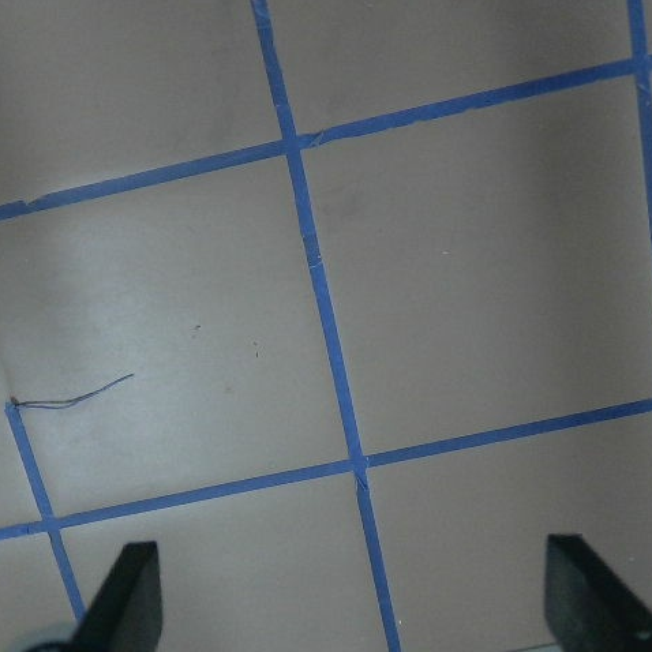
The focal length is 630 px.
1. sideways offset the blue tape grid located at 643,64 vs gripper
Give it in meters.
right by 0.215
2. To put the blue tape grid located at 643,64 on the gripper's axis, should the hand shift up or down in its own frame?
up
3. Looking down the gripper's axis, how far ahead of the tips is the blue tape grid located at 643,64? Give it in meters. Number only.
0.286
